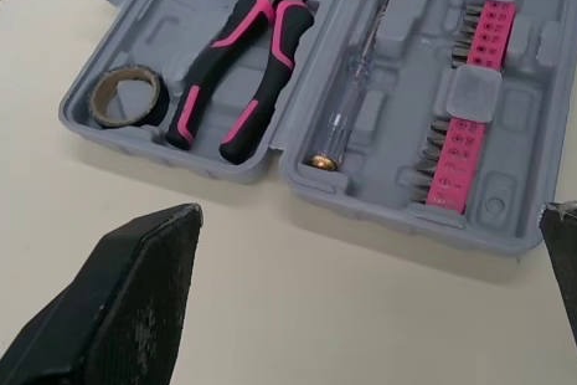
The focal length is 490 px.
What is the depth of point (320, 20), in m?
0.262
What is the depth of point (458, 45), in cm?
24.8
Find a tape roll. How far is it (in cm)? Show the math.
Position in the image: (106, 90)
Endpoints: (89, 98), (167, 93)
Size in pixels = √((167 - 89)² + (98 - 93)²) = 78 px
Physical size ≈ 4.2 cm
Depth = focal length × physical size / size in pixels = 490 × 4.2 / 78 = 26.4 cm
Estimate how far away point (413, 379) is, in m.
0.193
